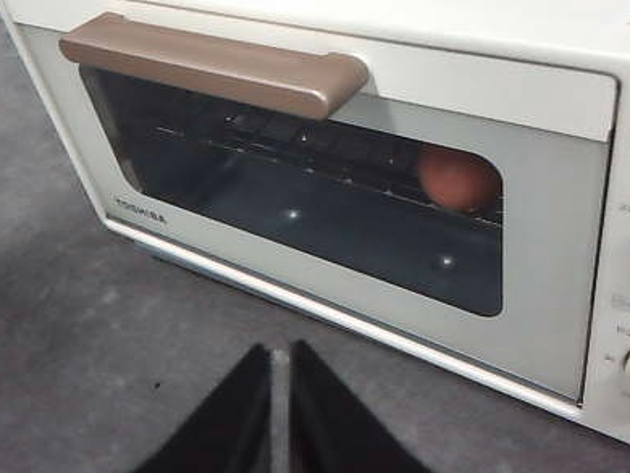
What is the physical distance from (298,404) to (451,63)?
15.7cm

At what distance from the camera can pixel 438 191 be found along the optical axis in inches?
11.73

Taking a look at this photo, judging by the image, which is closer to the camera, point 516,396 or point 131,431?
point 516,396

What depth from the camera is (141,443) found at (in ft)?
1.230

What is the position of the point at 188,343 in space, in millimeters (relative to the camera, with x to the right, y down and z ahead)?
(-73, 61, 419)

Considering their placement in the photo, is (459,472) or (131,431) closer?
(459,472)

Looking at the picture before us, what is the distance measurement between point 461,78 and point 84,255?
0.330m

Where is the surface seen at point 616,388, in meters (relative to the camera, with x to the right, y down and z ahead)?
(0.115, 0.058, 0.291)

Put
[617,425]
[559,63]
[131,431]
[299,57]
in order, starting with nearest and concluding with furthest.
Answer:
[559,63]
[299,57]
[617,425]
[131,431]

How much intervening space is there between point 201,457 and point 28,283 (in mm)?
427

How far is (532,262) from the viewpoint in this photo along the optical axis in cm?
27.5

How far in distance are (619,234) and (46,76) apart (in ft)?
0.950

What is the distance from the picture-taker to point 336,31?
24.7 centimetres

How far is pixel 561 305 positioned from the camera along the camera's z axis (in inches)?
11.12

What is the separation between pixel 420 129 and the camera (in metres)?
0.259

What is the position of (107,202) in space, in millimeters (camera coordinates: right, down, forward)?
(-128, -21, 443)

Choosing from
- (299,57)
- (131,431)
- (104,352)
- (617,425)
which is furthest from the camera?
(104,352)

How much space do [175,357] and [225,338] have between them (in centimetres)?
3.0

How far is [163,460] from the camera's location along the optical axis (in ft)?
0.277

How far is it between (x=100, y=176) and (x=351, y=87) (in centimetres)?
23.1

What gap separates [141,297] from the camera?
45.0 centimetres

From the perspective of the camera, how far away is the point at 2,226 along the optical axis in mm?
522

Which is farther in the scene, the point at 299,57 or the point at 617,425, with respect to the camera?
the point at 617,425
